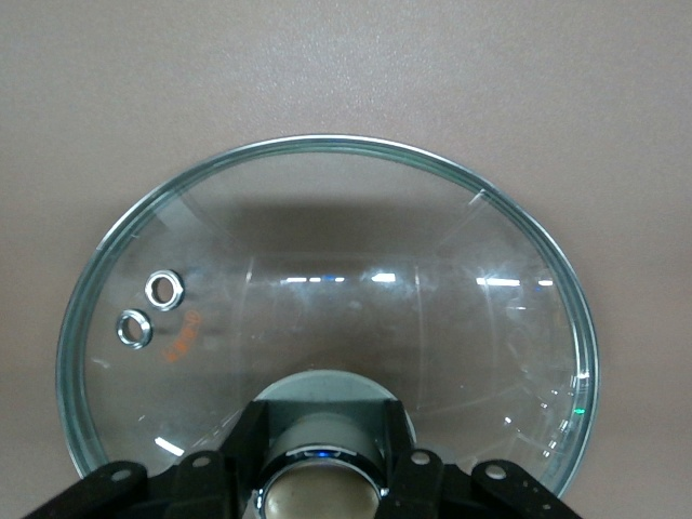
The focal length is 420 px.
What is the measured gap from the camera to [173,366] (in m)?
0.194

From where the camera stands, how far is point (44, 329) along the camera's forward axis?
18.5cm

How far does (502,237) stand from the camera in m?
0.179

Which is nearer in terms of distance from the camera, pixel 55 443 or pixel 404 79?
pixel 404 79

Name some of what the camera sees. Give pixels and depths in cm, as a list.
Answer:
- lid (357, 293): 18.7 cm

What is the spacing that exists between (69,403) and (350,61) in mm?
194

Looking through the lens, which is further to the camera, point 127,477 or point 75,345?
point 75,345

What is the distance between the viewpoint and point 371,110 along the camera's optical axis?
0.165m

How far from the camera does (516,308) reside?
0.188 metres

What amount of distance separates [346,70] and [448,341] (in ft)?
0.406

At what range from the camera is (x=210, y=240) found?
0.179 m

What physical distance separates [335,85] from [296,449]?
5.31 inches

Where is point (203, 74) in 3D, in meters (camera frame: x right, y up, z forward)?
(-0.056, 0.073, 0.160)

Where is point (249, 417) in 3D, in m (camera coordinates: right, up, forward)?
(-0.035, -0.053, 0.145)

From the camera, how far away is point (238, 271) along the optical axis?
18.3cm

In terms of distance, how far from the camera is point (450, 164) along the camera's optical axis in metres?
0.169

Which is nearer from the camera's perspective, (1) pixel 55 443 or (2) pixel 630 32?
(2) pixel 630 32

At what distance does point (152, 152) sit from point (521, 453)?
0.219 m
